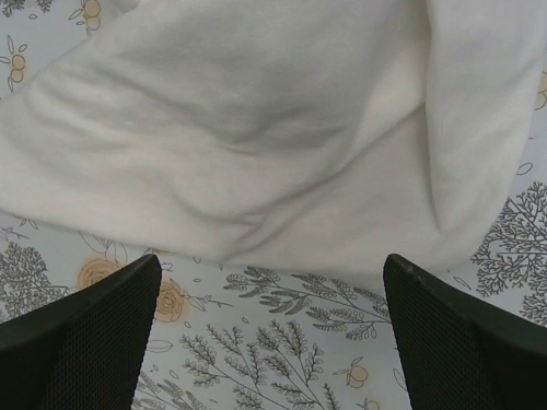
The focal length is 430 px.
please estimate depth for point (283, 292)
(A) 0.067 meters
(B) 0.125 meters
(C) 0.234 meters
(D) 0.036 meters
(C)
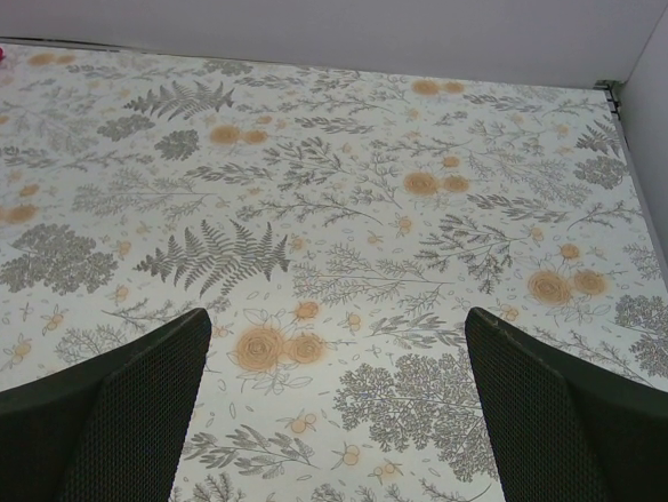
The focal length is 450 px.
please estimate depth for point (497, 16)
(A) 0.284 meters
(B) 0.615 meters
(B)
